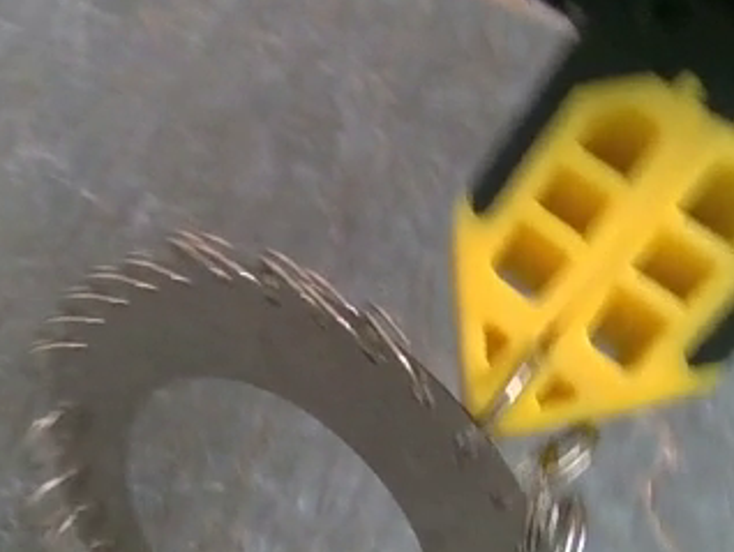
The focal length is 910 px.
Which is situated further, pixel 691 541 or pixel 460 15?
pixel 460 15

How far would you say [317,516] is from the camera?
330 mm

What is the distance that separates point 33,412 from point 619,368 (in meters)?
0.247

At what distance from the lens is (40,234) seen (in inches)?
15.68

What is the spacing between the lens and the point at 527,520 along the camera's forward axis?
0.536 feet

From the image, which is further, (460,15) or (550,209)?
(460,15)

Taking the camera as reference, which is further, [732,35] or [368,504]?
[368,504]

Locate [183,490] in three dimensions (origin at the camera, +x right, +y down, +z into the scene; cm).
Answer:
(-6.7, 7.8, 32.4)

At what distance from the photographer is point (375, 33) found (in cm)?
60.1

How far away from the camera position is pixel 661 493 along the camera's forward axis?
0.376m

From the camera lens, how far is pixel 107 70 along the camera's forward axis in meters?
0.503

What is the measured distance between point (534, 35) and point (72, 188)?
1.177ft

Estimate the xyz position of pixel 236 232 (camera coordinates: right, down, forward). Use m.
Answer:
(-0.063, -0.021, 0.430)

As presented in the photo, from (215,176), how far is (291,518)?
0.645 feet

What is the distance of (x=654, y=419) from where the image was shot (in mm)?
405

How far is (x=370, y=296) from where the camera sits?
42.0cm

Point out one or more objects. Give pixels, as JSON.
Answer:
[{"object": "keyring", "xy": [227, 340]}]

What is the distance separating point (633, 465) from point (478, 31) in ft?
1.150
